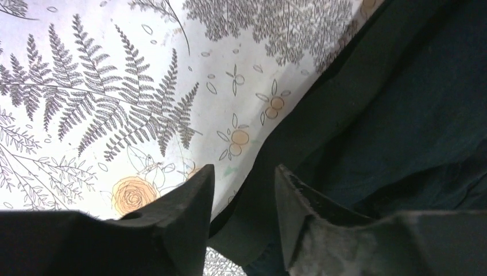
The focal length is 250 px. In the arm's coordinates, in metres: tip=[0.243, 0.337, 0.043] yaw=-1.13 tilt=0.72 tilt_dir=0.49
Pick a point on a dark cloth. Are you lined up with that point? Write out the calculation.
Dark cloth: pixel (405, 161)
Going straight down, the gripper lands at: (247, 155)
Offset right in the picture ≈ 0.097 m
Offset up in the picture ≈ 0.005 m, after correcting for the viewing angle (in raw pixels, the point is below the landing spot)
Picture right, in the arm's axes = (cos(yaw), sin(yaw)) = (cos(-1.13), sin(-1.13)) = (0.427, -0.904)
Picture up, in the arm's axes = (-sin(yaw), cos(yaw)) = (0.904, 0.427)
Move = offset right × picture right + offset up × picture up = 0.097 × (0.427, -0.904) + 0.005 × (0.904, 0.427) = (0.046, -0.086) m
Goal = tip + move = (0.243, 0.337) + (0.046, -0.086) = (0.289, 0.251) m
Length of the move = √(0.046² + (-0.086)²) = 0.098 m
Lined up (within 0.02 m)? 0.098 ≥ 0.02, so no
